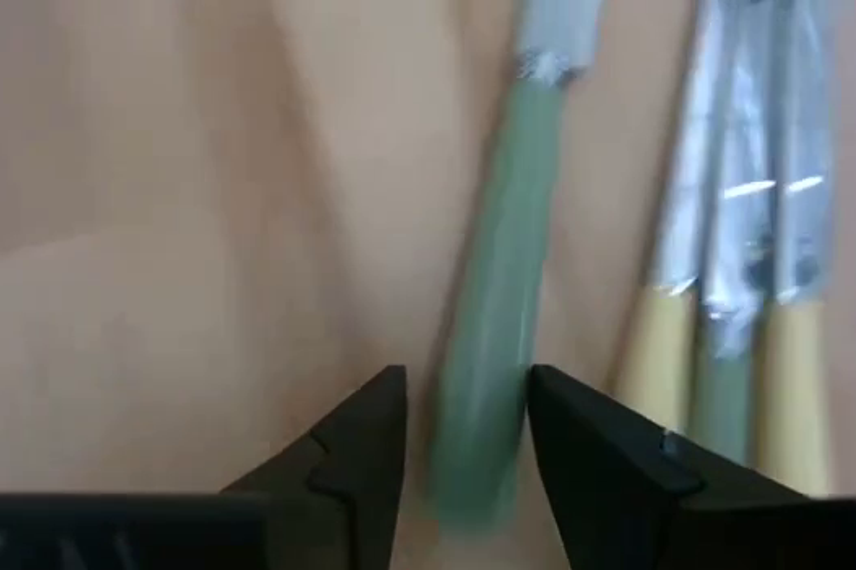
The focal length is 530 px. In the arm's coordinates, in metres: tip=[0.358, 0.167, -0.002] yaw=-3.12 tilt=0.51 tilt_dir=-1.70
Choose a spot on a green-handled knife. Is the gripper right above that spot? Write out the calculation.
Green-handled knife: at (497, 325)
Where the gripper would land: (465, 384)
Offset right in the image ≈ 0.007 m
Offset up in the image ≈ 0.013 m
Image right, in the arm's axes = (cos(yaw), sin(yaw)) = (cos(-3.12), sin(-3.12)) = (-1.000, -0.022)
Image up, in the arm's axes = (-sin(yaw), cos(yaw)) = (0.022, -1.000)
Move = offset right * image right + offset up * image up = 0.007 * (-1.000, -0.022) + 0.013 * (0.022, -1.000) = (-0.007, -0.013) m
Goal = tip + move = (0.358, 0.167) + (-0.007, -0.013) = (0.351, 0.154) m
Distance to move = sqrt((-0.007)^2 + (-0.013)^2) = 0.015 m
Lined up (within 0.02 m)? 0.015 < 0.02, so yes
